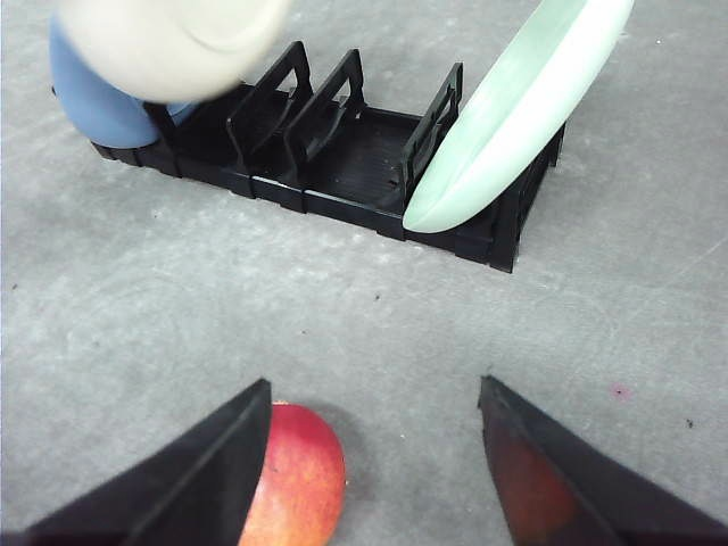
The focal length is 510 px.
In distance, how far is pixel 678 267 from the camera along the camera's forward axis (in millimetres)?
333

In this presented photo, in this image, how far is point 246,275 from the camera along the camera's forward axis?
38.5cm

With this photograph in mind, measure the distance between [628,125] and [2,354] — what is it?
1.667 ft

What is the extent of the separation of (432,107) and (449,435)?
21.7 centimetres

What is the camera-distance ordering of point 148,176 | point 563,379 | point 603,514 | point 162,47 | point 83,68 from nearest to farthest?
point 603,514
point 162,47
point 563,379
point 83,68
point 148,176

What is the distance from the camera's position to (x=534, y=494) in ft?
0.302

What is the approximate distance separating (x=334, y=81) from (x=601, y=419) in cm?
29.3

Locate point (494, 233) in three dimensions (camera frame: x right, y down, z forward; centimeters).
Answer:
(7.9, -2.5, 33.9)

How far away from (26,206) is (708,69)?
0.611 meters

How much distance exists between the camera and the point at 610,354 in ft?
1.009

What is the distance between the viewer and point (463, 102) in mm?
460

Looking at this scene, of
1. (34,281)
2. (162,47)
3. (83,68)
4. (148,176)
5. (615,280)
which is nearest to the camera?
(162,47)

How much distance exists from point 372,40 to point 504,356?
15.02 inches

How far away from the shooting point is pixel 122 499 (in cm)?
7.5

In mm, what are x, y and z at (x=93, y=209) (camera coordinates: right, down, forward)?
(-246, -54, 454)

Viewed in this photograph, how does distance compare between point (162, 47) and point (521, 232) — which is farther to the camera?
point (521, 232)

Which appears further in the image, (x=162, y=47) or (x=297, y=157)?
(x=297, y=157)

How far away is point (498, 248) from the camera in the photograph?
0.342 m

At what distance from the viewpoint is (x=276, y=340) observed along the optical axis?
1.142 ft

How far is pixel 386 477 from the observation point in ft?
0.942

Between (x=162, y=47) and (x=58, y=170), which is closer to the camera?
(x=162, y=47)

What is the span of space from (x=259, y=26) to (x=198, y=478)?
0.275m

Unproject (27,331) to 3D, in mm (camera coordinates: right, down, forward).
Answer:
(-258, 45, 386)
